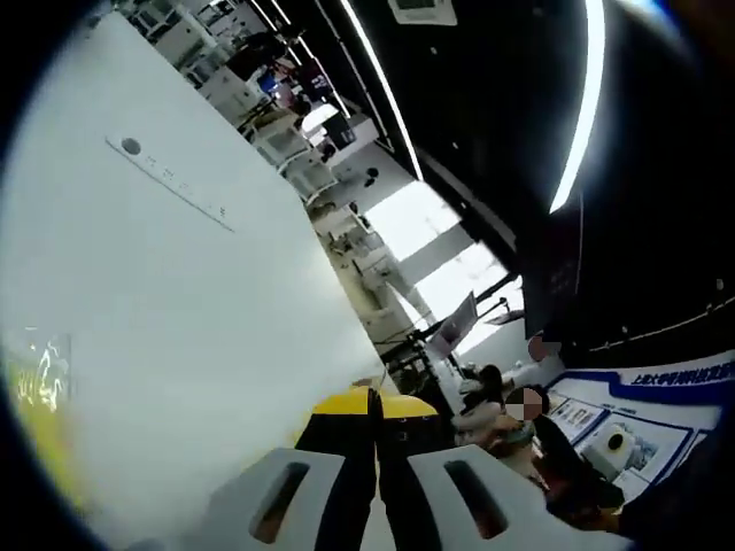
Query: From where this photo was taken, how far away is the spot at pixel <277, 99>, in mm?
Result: 2339
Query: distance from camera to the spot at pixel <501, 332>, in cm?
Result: 400.0
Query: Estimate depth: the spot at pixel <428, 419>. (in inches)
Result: 2.8
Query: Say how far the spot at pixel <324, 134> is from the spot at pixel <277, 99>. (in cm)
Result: 93.9
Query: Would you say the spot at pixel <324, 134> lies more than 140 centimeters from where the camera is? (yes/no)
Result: Yes
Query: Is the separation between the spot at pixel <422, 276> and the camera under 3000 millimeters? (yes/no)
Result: No
